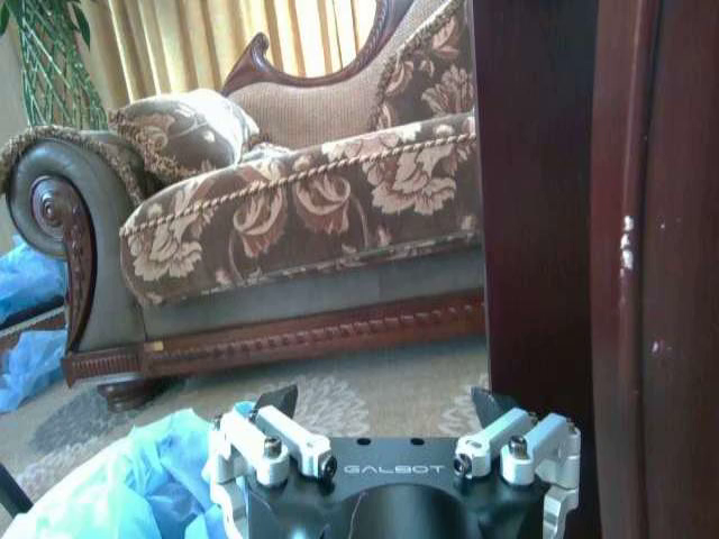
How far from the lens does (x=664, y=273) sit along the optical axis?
177mm

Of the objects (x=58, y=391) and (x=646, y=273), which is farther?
(x=58, y=391)

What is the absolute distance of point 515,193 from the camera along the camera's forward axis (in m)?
0.504

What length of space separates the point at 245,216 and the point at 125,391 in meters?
0.631

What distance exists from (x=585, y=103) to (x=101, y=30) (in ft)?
9.519

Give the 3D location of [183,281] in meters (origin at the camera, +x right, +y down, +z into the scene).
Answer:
(-0.437, 0.009, 0.885)

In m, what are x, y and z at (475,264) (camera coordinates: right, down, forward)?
(0.276, -0.022, 0.897)

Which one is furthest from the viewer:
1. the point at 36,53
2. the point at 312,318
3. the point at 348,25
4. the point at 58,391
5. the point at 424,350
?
the point at 348,25

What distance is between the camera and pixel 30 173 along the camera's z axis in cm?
93.8

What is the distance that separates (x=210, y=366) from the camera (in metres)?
1.022

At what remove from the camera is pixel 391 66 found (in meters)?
1.381

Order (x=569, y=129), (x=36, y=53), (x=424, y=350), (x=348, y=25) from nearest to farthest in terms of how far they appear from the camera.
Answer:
(x=569, y=129), (x=424, y=350), (x=36, y=53), (x=348, y=25)

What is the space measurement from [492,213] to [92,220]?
3.312 feet

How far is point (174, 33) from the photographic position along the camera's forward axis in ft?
7.718

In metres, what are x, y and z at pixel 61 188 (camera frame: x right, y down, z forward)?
(-0.788, -0.172, 0.945)

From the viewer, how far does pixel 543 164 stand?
0.491 meters

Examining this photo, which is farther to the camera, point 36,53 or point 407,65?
point 36,53

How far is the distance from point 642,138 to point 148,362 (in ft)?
3.792

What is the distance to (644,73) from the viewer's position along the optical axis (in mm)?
162

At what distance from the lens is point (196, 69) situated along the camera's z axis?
94.74 inches

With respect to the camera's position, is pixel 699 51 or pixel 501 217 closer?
pixel 699 51

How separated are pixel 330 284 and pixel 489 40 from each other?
1.928ft

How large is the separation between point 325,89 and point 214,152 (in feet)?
2.526
